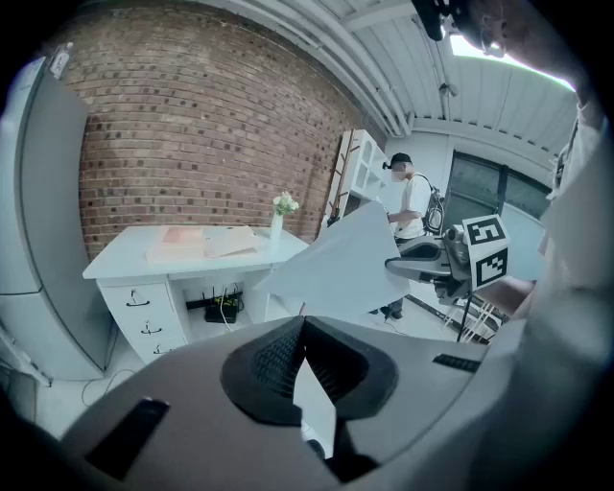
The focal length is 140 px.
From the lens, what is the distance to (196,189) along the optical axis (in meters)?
0.83

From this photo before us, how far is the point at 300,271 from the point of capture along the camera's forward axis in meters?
0.23

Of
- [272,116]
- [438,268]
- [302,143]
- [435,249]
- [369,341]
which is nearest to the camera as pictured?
[369,341]

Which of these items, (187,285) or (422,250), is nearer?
(422,250)

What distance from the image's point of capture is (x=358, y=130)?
1.22 metres

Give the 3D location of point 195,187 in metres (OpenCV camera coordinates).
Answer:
(-0.750, -0.401, 0.821)

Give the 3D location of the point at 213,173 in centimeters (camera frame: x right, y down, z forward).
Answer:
(-63.9, -51.2, 86.2)

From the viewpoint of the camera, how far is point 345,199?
140.4cm

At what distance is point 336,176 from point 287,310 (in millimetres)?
1500

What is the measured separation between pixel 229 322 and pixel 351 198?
1.80 m

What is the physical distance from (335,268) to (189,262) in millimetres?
582

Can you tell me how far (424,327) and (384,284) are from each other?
2.04m

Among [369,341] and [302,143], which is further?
[302,143]

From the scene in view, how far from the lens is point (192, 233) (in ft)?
2.39

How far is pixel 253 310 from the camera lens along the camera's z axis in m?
1.12

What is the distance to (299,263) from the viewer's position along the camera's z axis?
0.742ft

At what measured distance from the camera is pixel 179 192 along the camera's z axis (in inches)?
30.09
